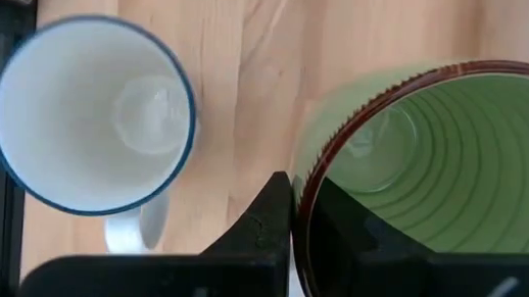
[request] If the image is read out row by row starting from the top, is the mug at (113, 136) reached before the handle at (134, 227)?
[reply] Yes
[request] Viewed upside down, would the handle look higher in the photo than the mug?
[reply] Yes
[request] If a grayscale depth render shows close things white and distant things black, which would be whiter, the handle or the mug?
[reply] The handle
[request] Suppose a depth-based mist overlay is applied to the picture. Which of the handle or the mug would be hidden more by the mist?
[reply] The mug
